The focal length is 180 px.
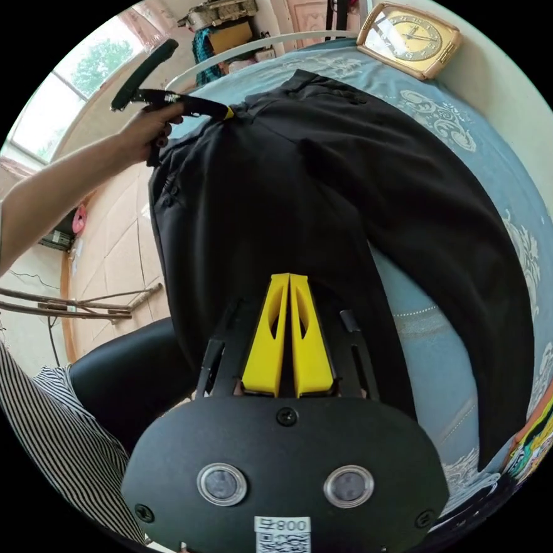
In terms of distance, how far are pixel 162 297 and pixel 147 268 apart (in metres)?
0.240

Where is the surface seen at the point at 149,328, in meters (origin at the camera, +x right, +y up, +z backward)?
(-0.220, -0.087, -0.252)

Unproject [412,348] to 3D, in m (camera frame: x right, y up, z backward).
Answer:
(0.190, -0.100, -0.190)

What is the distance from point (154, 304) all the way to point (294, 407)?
1.305 metres

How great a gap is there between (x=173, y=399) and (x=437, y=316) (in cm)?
43.7

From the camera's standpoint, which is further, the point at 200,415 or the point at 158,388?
the point at 158,388

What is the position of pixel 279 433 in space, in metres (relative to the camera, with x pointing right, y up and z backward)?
(0.000, -0.044, -0.038)

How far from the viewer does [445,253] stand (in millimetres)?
169

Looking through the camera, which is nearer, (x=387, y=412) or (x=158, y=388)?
(x=387, y=412)

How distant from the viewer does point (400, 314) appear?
0.197 m

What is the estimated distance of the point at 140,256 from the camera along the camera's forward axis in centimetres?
107.6

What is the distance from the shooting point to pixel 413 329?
191 millimetres

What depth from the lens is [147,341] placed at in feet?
0.769

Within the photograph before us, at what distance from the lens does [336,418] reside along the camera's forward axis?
0.041m

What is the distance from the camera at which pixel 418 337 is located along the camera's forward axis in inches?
7.40

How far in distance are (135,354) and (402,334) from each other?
0.404 metres

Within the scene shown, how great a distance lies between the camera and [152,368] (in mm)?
218

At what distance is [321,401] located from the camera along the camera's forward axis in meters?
0.046
